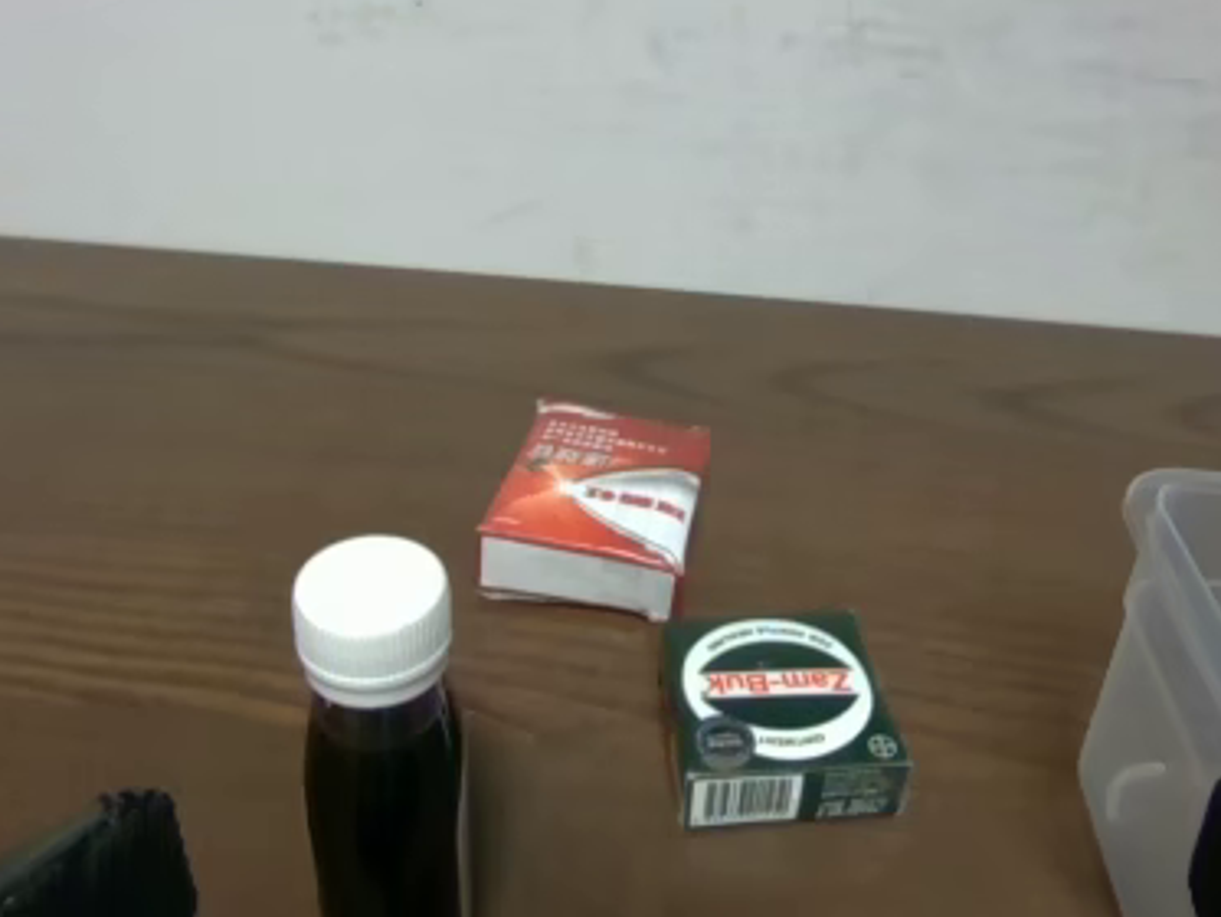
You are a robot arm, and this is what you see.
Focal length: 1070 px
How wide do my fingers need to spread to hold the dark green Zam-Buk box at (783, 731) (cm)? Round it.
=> 6 cm
